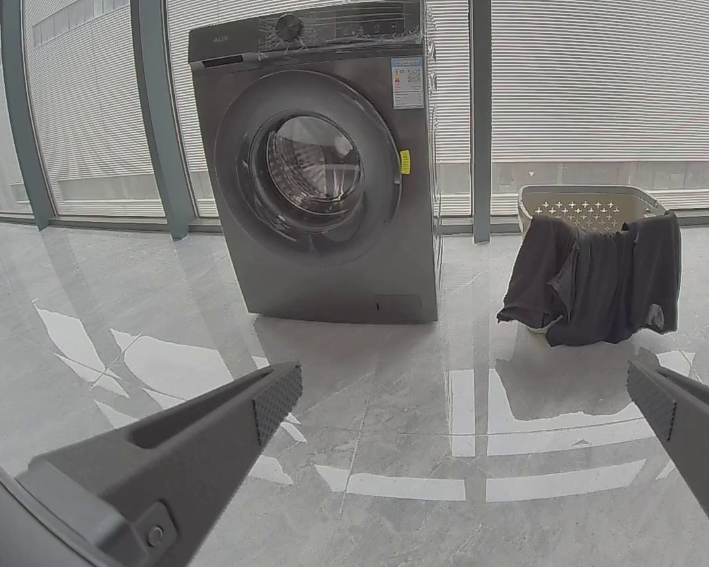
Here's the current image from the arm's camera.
Checking the point at column 381, row 77 against the point at column 558, row 147, the one with less depth is the point at column 381, row 77.
Judging by eye, the point at column 507, row 87 is 110 centimetres from the camera.
Checking the point at column 486, row 420 against the point at column 499, row 238, the farther from the camera turns out to be the point at column 499, row 238.
Seen from the camera, the point at column 648, row 134 lies at a depth of 101 centimetres.
The 3D distance between the point at column 558, row 147 and the point at column 279, row 343 comes to 125 centimetres.
The estimated distance from the point at column 381, row 77 to the point at column 499, row 238 is 93 centimetres.
The point at column 279, row 343 has a depth from the camera of 104 centimetres.
The straight-line distance between the point at column 648, row 134 and the point at column 486, row 420 is 132 centimetres.
